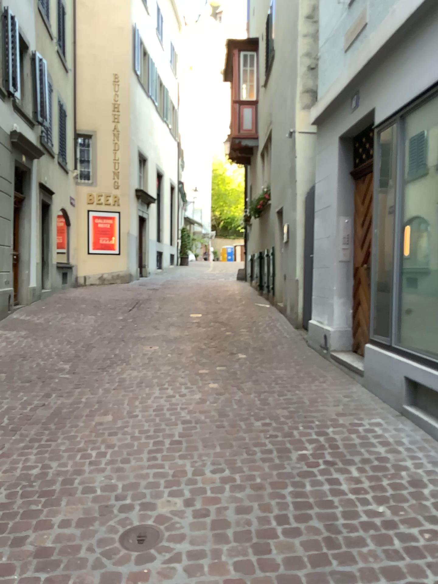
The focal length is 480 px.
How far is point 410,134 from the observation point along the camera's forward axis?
3584 mm

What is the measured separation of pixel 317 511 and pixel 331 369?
2.66m

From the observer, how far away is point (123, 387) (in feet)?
14.3

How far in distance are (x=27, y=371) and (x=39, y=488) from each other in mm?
2369

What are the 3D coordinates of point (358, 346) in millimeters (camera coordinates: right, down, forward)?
(1403, 613, 4836)

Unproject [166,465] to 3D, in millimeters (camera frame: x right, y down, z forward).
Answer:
(-304, 1060, 2848)

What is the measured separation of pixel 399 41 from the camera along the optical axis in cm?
375

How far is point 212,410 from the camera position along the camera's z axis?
12.3ft

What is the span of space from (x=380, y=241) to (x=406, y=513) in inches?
91.4

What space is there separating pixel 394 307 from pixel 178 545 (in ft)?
8.32

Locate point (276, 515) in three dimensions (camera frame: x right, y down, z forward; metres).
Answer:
(0.28, 1.10, 2.31)

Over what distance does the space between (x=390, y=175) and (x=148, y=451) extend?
9.15 feet

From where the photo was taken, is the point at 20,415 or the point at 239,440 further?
the point at 20,415

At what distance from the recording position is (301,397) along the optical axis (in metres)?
4.02

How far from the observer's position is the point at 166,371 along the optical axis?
4875mm

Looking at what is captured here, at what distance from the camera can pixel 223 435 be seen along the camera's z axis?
3264 mm

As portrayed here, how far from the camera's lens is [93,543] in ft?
7.02

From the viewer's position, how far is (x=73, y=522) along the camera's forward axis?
2293 mm

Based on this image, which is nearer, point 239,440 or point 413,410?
point 239,440

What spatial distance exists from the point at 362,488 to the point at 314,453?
447mm
